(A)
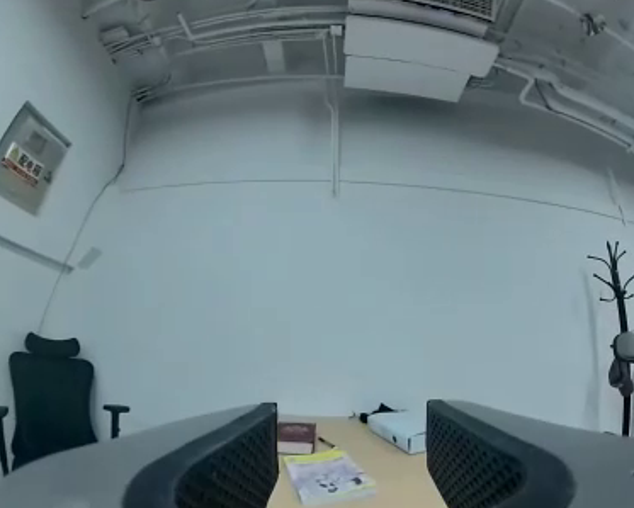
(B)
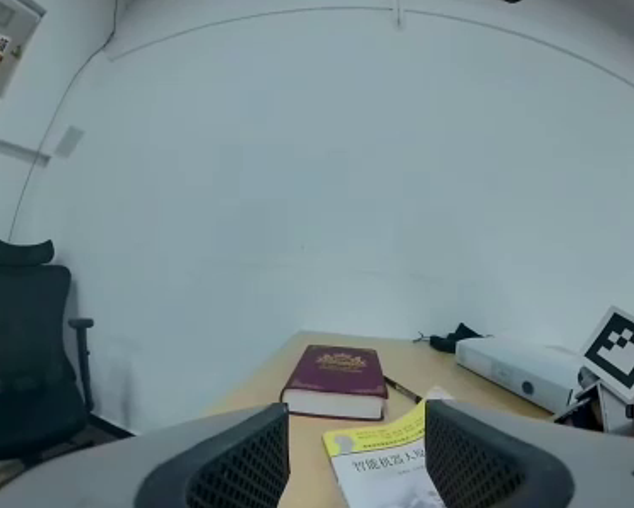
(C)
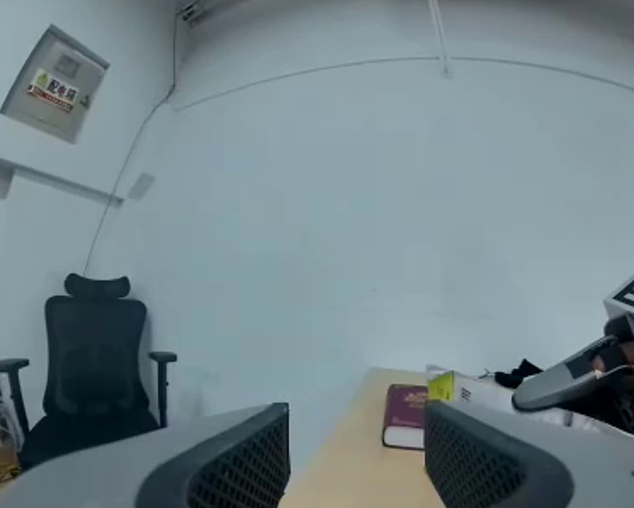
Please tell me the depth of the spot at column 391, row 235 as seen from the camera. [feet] In camera coordinates, the spot at column 391, row 235 has a depth of 3.0 feet.
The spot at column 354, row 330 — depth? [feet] In this image, the depth of the spot at column 354, row 330 is roughly 3.0 feet.
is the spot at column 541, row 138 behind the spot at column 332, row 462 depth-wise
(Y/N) Y
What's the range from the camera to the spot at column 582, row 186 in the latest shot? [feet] Measured from the camera, the spot at column 582, row 186 in the latest shot is 2.2 feet away.
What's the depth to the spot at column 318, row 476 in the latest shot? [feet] The spot at column 318, row 476 in the latest shot has a depth from the camera of 0.9 feet.
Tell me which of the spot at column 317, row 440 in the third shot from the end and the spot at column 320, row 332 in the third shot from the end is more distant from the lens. Of the spot at column 317, row 440 in the third shot from the end and the spot at column 320, row 332 in the third shot from the end, the one farther from the camera is the spot at column 320, row 332 in the third shot from the end.
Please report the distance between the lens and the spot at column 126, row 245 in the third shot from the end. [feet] The spot at column 126, row 245 in the third shot from the end lies at roughly 5.2 feet from the camera.
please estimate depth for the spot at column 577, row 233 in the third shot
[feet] Seen from the camera, the spot at column 577, row 233 in the third shot lies at a depth of 2.2 feet.
